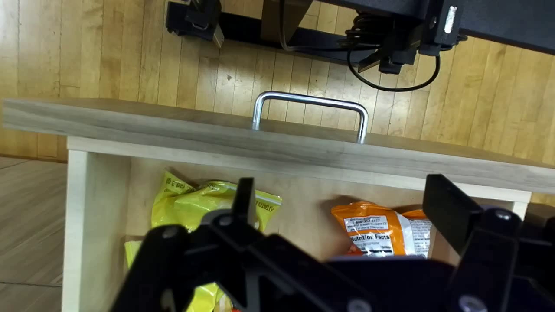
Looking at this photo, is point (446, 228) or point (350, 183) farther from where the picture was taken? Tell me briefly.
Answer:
I'd go with point (350, 183).
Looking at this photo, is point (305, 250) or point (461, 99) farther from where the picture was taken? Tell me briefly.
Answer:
I'd go with point (461, 99).
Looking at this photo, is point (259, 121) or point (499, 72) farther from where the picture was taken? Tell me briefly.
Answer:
I'd go with point (499, 72).
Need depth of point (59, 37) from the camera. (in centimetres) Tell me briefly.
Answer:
Maybe 93.3 cm.
